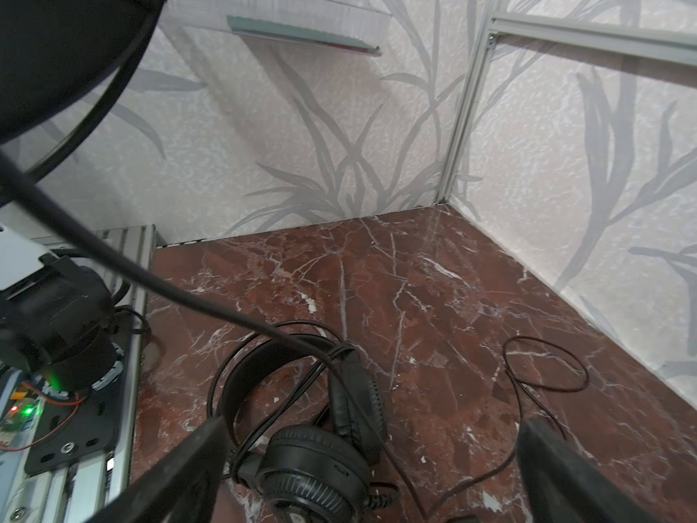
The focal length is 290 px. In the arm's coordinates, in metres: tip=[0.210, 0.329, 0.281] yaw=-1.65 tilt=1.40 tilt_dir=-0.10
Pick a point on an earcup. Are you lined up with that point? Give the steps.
Earcup: pixel (351, 427)
Where the gripper would land, going straight down: below the picture
Error right in the picture ≈ 0.008 m
Error up in the picture ≈ 0.089 m
Picture right, in the arm's axes = (cos(yaw), sin(yaw)) = (cos(-1.65), sin(-1.65)) = (-0.079, -0.997)
Picture up, in the arm's axes = (-sin(yaw), cos(yaw)) = (0.997, -0.079)
Move = error right × picture right + error up × picture up = 0.008 × (-0.079, -0.997) + 0.089 × (0.997, -0.079) = (0.088, -0.015) m
Goal = tip + move = (0.210, 0.329) + (0.088, -0.015) = (0.298, 0.314) m
Distance to move = √(0.088² + (-0.015)²) = 0.089 m
Lined up (within 0.02 m)? 0.089 ≥ 0.02, so no
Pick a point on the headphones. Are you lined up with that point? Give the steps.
Headphones: pixel (310, 473)
Where the gripper would land, going straight down: below the picture
Error right in the picture ≈ -0.024 m
Error up in the picture ≈ 0.049 m
Picture right, in the arm's axes = (cos(yaw), sin(yaw)) = (cos(-1.65), sin(-1.65)) = (-0.079, -0.997)
Picture up, in the arm's axes = (-sin(yaw), cos(yaw)) = (0.997, -0.079)
Move = error right × picture right + error up × picture up = -0.024 × (-0.079, -0.997) + 0.049 × (0.997, -0.079) = (0.051, 0.020) m
Goal = tip + move = (0.210, 0.329) + (0.051, 0.020) = (0.261, 0.349) m
Distance to move = √(0.051² + 0.020²) = 0.055 m
Lined up (within 0.02 m)? 0.055 ≥ 0.02, so no
